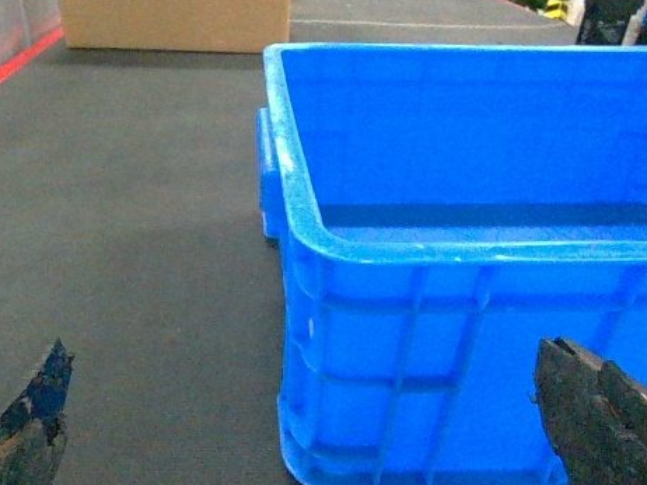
**Measure the sideways offset of the crate from the jaws.
A. 6.8cm right B. 6.8cm left**
A

